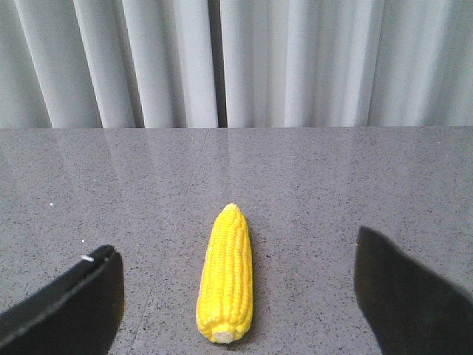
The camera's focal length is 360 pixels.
### The gripper tips — how far from the corn at (224, 313)?
22 centimetres.

